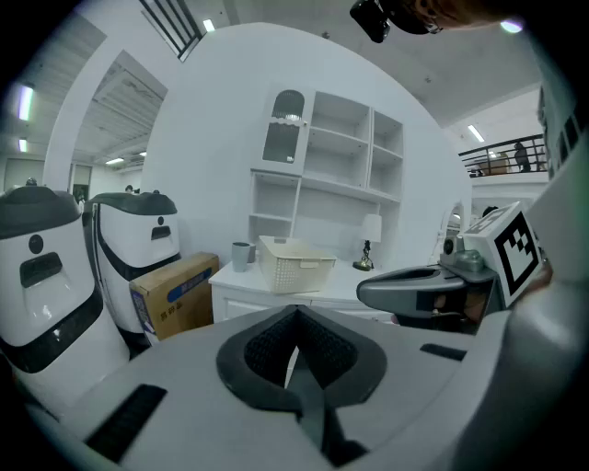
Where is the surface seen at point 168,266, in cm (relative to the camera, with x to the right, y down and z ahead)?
(-70.0, 15.9, 60.9)

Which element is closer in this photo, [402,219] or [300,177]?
[300,177]

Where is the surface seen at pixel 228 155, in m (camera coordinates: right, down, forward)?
(-0.521, -0.656, 0.943)

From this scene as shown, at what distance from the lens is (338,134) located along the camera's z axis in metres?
0.71

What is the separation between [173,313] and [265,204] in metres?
0.88

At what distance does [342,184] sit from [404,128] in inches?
28.52

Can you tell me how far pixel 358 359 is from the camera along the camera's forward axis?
0.133 feet

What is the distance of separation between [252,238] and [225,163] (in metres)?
0.65

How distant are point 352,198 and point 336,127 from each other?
595mm

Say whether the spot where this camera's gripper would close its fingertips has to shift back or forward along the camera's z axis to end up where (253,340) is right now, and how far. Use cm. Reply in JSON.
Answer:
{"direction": "back", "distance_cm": 5.4}

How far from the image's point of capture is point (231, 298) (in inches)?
18.70

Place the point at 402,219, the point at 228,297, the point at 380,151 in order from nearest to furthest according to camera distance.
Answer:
the point at 228,297 < the point at 380,151 < the point at 402,219

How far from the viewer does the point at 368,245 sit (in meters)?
0.90

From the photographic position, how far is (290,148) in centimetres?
70.9

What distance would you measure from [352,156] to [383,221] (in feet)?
1.81

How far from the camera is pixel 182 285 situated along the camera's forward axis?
58.7cm

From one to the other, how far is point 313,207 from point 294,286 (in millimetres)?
706

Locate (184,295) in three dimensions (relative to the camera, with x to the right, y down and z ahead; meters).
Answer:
(-0.591, 0.312, 0.599)

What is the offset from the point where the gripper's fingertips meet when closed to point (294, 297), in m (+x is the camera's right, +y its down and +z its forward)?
(-0.007, 0.164, 0.370)

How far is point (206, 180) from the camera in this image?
0.97 metres

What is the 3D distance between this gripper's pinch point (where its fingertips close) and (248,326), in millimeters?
53

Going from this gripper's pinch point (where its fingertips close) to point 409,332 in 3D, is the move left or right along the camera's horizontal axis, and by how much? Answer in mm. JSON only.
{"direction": "right", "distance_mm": 51}

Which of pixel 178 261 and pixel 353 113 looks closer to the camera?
pixel 178 261

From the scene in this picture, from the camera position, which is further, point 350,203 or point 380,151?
point 350,203

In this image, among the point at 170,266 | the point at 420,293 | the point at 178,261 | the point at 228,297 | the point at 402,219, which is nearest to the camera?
the point at 420,293

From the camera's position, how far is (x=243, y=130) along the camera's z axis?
910 millimetres

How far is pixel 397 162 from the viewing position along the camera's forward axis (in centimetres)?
80.4
